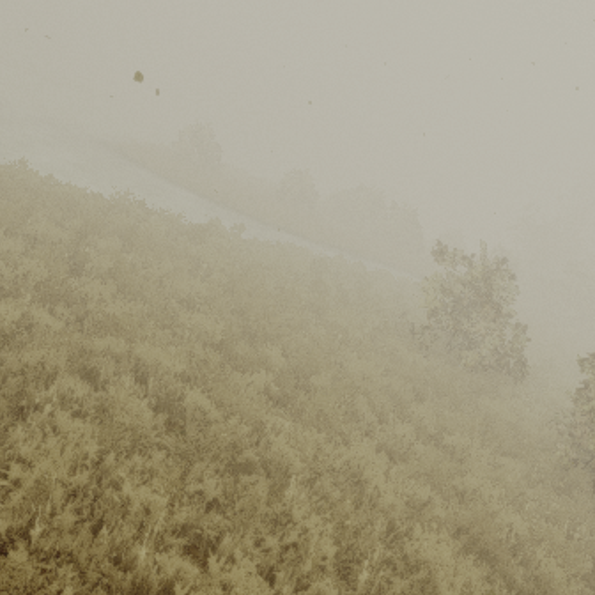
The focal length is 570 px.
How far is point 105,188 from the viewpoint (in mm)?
18994

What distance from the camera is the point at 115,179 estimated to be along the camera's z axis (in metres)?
21.0

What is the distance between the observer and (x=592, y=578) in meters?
7.05

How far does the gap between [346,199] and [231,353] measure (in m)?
29.8

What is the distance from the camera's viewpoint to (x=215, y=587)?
4211mm

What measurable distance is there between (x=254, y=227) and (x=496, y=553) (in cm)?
1798

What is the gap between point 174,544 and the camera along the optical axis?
464cm

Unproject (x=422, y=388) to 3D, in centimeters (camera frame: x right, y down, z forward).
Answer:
(228, 161, 1040)

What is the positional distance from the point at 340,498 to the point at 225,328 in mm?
3164

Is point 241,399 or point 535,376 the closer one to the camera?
point 241,399

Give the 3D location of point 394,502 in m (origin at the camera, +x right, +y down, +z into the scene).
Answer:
(1.03, 2.14, 6.20)

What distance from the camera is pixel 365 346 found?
11228 millimetres

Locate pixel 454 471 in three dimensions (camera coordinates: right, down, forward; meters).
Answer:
(2.14, 2.34, 7.88)

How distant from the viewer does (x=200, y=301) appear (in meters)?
10.3

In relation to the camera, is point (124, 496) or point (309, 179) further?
point (309, 179)

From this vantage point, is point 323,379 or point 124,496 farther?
point 323,379

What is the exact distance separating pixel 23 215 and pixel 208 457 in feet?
25.0

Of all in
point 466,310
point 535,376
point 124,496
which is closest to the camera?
point 124,496

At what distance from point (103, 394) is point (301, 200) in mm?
25501

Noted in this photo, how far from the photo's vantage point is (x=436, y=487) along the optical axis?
7.35 meters

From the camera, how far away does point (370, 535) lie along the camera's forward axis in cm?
550

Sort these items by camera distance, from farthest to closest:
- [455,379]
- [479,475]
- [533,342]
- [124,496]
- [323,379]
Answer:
[533,342] > [455,379] > [323,379] > [479,475] > [124,496]
